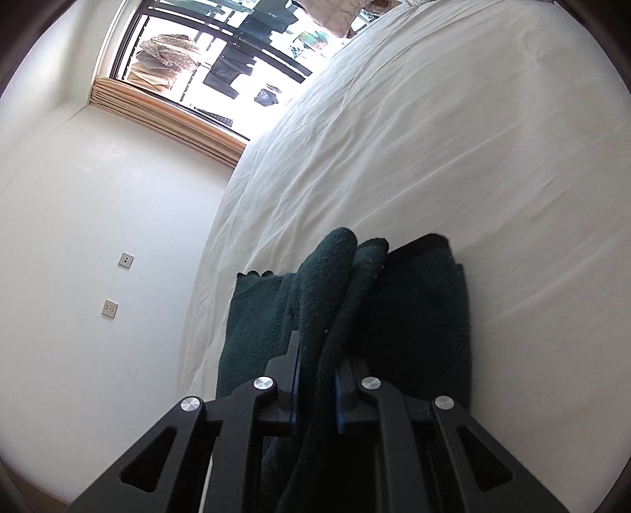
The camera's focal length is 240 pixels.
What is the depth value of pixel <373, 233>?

That's 210 mm.

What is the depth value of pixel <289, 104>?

That's 837 mm.

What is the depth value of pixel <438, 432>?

That's 54 mm.

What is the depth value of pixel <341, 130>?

That's 345 mm.

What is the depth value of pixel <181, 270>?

That's 1388 mm.

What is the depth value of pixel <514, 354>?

That's 94 mm.

